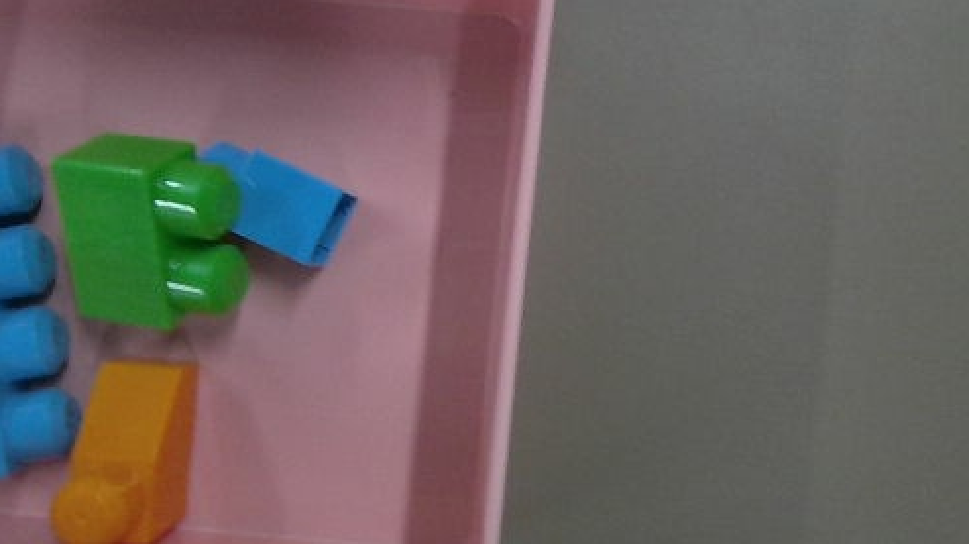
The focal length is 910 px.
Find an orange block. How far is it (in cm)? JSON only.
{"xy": [122, 497], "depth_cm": 32.6}
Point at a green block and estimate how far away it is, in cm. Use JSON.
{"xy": [144, 211], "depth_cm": 31.7}
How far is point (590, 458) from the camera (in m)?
0.368
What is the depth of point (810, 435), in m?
0.369
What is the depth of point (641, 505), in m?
0.367
